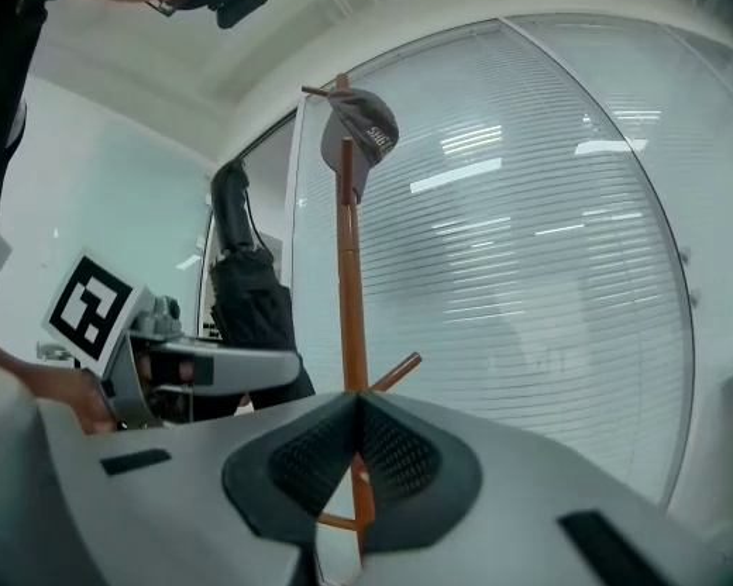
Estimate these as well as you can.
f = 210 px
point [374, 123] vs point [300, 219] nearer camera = Point [374, 123]
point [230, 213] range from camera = 175 mm
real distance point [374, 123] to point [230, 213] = 271 mm
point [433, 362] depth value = 462 mm
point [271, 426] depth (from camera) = 64 mm
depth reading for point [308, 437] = 66 mm
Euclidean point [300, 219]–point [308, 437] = 751 mm
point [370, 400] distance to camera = 96 mm
